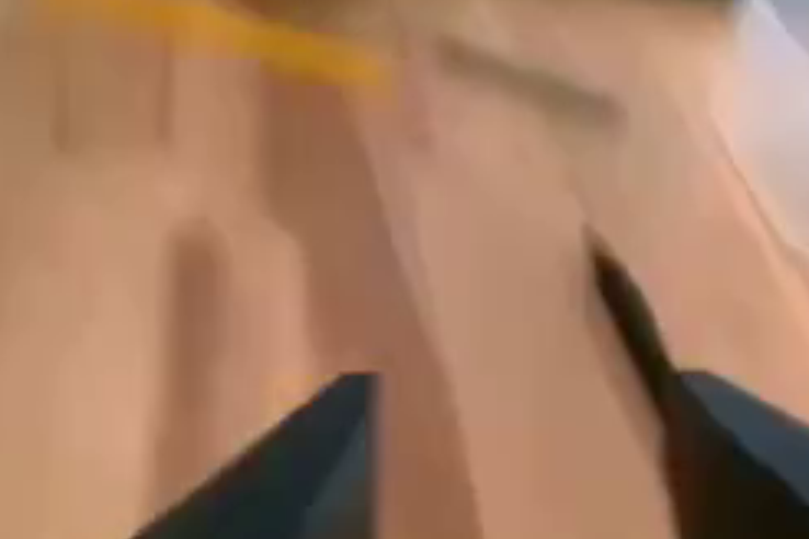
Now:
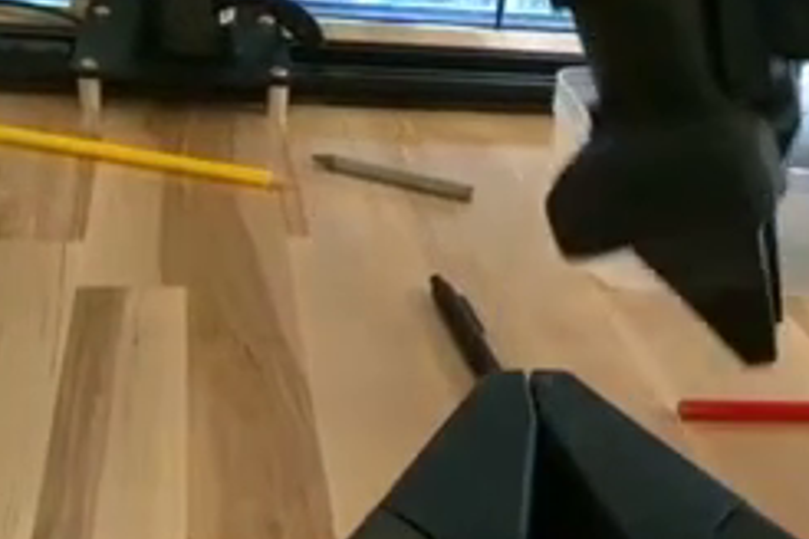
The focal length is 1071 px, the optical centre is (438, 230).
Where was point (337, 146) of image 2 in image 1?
[461, 27]
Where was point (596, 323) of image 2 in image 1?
[779, 309]
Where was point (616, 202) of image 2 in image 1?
moved
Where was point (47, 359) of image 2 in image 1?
[140, 342]
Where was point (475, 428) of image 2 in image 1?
on the gripper
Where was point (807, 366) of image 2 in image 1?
out of view
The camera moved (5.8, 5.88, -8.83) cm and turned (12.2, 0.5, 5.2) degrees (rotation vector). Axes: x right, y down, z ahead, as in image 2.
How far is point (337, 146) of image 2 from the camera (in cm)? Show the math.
Match in image 1: (461, 27)
Lens distortion: small
With the camera's turn undone = (461, 27) rotated by (-12.2, -0.5, -5.2) degrees = (443, 256)
Shift in y = 256 - 146 = 110 px
Pixels from centre = 256 - 230 = 26 px
Depth = (focal length · move down - pixels from centre · move ahead) / shift = (1071 · 5.88 - 26 · (-8.83)) / 110 = (6297.48 - (-229.58)) / 110 = 6527.06 / 110 = 59.3 cm
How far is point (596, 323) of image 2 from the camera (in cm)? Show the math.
Match in image 1: (779, 309)
Lens distortion: small
With the camera's turn undone = (779, 309) rotated by (-12.2, -0.5, -5.2) degrees = (797, 512)
Shift in x = 797 - 596 = 201 px
Pixels from centre = 797 - 438 = 359 px
Depth = (focal length · move right - pixels from centre · move ahead) / shift = (1071 · 5.8 - 359 · (-8.83)) / 201 = (6211.8 - (-3169.97)) / 201 = 9381.77 / 201 = 46.7 cm
